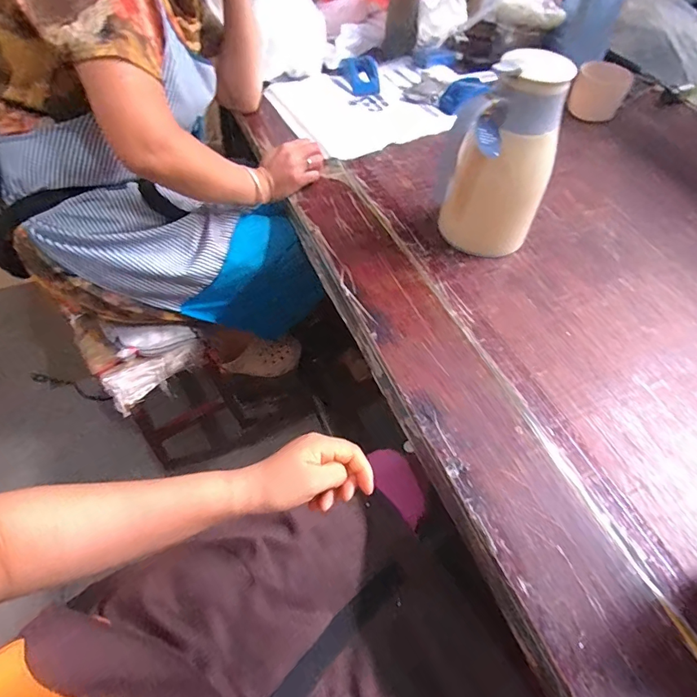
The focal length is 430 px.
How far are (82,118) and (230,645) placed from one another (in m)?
0.701

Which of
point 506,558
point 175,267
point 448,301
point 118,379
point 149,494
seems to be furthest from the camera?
point 118,379

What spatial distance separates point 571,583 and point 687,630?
0.110m

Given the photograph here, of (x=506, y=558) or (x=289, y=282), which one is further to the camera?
(x=289, y=282)

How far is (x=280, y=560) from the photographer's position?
48.8 centimetres

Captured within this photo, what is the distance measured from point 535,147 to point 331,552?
1.845 feet

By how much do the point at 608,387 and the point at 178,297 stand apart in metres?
0.665

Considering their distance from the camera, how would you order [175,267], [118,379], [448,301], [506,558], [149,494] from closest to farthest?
1. [149,494]
2. [506,558]
3. [448,301]
4. [175,267]
5. [118,379]

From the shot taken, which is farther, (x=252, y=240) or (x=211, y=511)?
(x=252, y=240)

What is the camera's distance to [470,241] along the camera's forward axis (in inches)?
26.29

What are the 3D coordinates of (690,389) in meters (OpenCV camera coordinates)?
(0.429, 0.052, 0.545)

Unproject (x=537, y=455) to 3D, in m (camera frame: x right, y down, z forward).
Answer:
(0.215, 0.122, 0.495)

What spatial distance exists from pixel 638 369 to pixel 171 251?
2.296ft

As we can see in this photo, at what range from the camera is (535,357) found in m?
0.573

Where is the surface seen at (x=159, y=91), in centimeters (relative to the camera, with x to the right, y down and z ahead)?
(-24.0, -32.7, 55.0)

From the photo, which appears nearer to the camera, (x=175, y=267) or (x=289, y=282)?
(x=175, y=267)

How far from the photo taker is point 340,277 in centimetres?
63.6

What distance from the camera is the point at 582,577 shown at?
1.384 feet

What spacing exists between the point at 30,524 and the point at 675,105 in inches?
53.31

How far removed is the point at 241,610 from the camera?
45.3 cm

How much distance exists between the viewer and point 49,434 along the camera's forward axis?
1251mm

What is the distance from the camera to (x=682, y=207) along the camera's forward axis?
2.553 feet

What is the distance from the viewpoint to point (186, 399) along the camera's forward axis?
106.1cm
